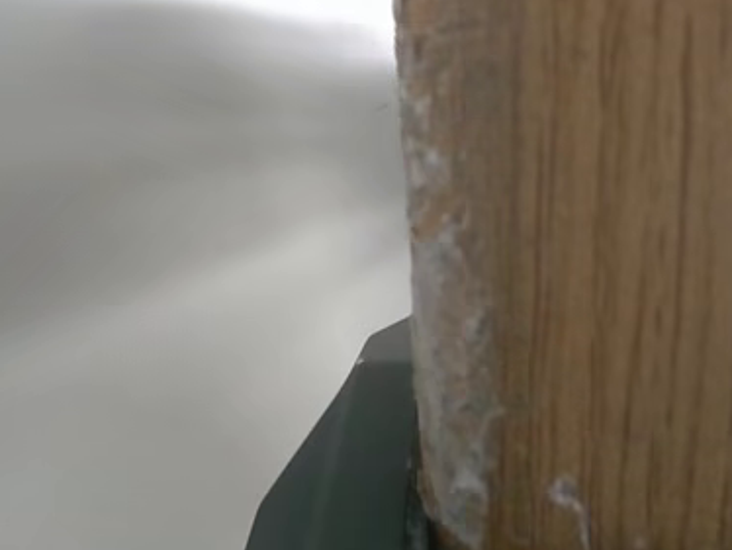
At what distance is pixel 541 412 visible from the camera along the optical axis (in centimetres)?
5.6

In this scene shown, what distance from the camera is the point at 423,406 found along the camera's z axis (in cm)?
6.0

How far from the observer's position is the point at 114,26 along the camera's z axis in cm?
17.7

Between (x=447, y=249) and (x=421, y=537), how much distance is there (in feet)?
0.078

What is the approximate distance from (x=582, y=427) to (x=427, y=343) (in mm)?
13

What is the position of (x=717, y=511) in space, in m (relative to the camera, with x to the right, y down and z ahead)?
(0.026, 0.018, 0.055)

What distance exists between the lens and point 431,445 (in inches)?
2.38

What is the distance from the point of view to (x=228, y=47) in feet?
0.660

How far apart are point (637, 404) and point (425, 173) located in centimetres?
2.3

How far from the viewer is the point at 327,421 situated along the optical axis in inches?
2.88

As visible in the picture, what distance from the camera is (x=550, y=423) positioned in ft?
0.182

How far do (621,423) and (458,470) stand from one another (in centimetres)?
1.3

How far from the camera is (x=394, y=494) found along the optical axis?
64 mm

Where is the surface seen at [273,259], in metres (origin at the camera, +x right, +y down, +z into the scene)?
(-0.022, -0.004, 0.195)

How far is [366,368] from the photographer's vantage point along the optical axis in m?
0.078

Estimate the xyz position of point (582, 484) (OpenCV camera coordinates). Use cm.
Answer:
(1.6, 1.6, 5.6)
